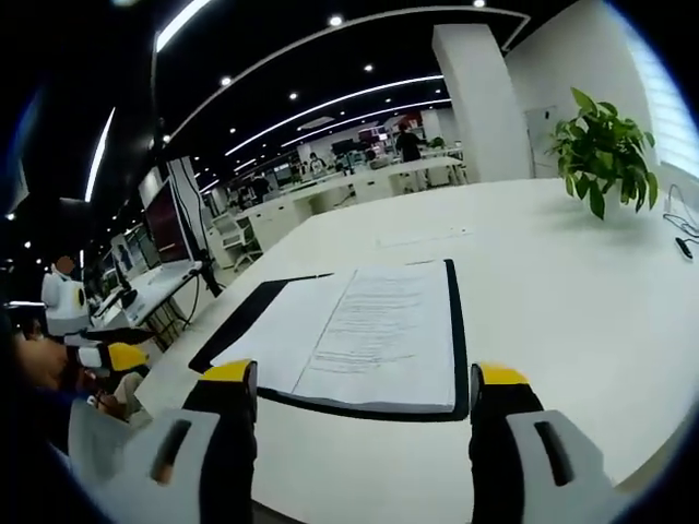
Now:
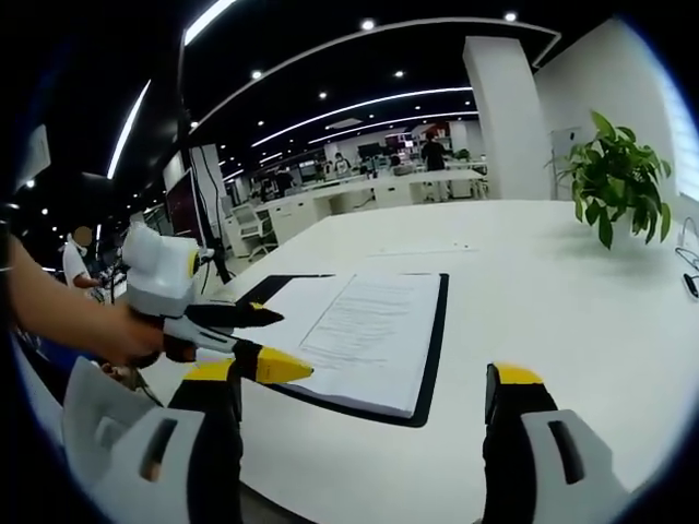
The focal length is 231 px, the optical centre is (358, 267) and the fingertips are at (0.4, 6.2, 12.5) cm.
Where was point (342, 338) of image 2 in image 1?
[358, 339]
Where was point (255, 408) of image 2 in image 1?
[271, 426]
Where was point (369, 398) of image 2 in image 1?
[404, 399]
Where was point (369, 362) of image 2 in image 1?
[394, 360]
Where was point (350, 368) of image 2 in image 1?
[374, 369]
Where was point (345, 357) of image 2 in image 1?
[367, 358]
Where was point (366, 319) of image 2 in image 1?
[379, 315]
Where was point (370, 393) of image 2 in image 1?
[404, 393]
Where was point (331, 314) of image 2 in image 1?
[340, 315]
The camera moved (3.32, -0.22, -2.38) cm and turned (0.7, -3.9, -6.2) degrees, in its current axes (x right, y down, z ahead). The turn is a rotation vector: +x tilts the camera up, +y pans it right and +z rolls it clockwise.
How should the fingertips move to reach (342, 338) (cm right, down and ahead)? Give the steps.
Same point in image 1: (358, 339)
Lens distortion: small
Without the rotation = (358, 339) rotated by (-0.7, 3.9, 6.2) degrees = (366, 343)
Disparity in x = 366 - 342 = 24 px
Pixels from centre = 366 - 358 = 8 px
Depth = (focal length * move right - pixels from centre * move ahead) / disparity = (231 * 3.32 - 8 * (-2.38)) / 24 = (766.92 - (-19.04)) / 24 = 785.96 / 24 = 32.7 cm
Right of the camera ~ -2.4 cm
Down from the camera ~ 10.4 cm
Offset = (right, down, depth) - fingertips = (-2.4, 10.4, 32.7) - (0.4, 6.2, 12.5) = (-2.8, 4.2, 20.2) cm
Would the fingertips close on that exact spot? no
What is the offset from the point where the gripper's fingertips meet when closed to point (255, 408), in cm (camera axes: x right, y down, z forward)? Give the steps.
Same point in image 1: (271, 426)
Lens distortion: too large to triangulate
Estimated depth ~ 23.5 cm
Right of the camera ~ -13.3 cm
Down from the camera ~ 18.1 cm
Offset = (right, down, depth) - fingertips = (-13.3, 18.1, 23.5) - (0.4, 6.2, 12.5) = (-13.7, 11.9, 11.0) cm
Would the fingertips close on that exact spot? no
